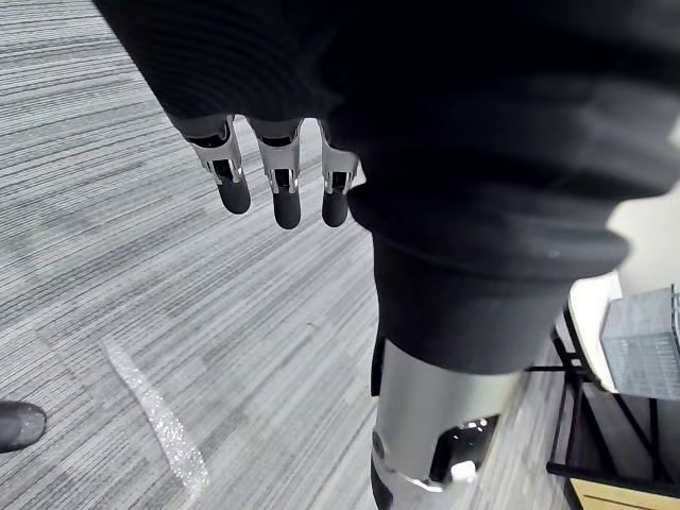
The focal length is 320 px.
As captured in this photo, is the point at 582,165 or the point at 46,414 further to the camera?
the point at 46,414

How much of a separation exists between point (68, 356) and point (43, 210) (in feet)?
0.75

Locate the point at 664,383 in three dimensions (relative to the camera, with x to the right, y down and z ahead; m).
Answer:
(1.051, 0.389, 1.054)

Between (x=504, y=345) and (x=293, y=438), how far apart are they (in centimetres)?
71.7

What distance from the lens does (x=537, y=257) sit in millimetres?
48

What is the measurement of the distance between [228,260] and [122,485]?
0.40 m

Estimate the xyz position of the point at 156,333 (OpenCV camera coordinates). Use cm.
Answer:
(-33.7, 11.9, 56.9)

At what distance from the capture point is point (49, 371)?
1.555 feet

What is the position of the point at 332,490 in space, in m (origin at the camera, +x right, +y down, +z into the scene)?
(-0.034, 0.489, 0.701)

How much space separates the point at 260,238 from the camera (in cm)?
73.2

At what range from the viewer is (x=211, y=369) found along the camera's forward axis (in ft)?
1.99

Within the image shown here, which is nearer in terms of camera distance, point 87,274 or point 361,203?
point 361,203

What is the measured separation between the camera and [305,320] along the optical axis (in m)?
0.76

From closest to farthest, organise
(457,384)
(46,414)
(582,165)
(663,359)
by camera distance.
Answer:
(582,165) → (457,384) → (46,414) → (663,359)

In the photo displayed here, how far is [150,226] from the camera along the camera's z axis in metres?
0.59

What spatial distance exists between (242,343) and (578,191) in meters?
0.68

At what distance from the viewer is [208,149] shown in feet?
0.42

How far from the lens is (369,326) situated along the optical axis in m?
0.90

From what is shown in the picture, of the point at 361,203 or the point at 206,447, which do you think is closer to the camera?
the point at 361,203

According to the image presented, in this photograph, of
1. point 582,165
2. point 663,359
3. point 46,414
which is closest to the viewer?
point 582,165

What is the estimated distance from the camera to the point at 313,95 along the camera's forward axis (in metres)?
0.07

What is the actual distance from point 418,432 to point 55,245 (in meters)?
0.66

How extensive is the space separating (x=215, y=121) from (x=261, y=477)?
2.240ft
